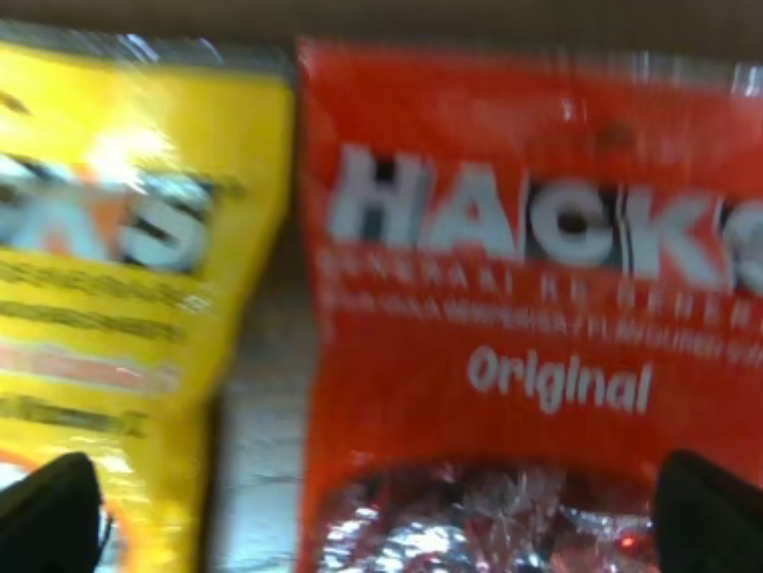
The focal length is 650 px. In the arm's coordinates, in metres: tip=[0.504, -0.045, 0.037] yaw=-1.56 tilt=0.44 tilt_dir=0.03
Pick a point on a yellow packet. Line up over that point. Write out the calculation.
Yellow packet: at (9, 179)
Where the gripper would land: (367, 462)
Error right in the image ≈ -0.066 m
Error up in the image ≈ 0.050 m
Image right, in the arm's axes = (cos(yaw), sin(yaw)) = (cos(-1.56), sin(-1.56)) = (0.011, -1.000)
Image up, in the arm's axes = (-sin(yaw), cos(yaw)) = (1.000, 0.011)
Move = error right · image right + error up · image up = -0.066 · (0.011, -1.000) + 0.050 · (1.000, 0.011) = (0.049, 0.067) m
New position = tip + move = (0.504, -0.045) + (0.049, 0.067) = (0.553, 0.022) m
Length of the move = √(0.049² + 0.067²) = 0.083 m
Lined up already (within 0.02 m)? 0.083 ≥ 0.02, so no
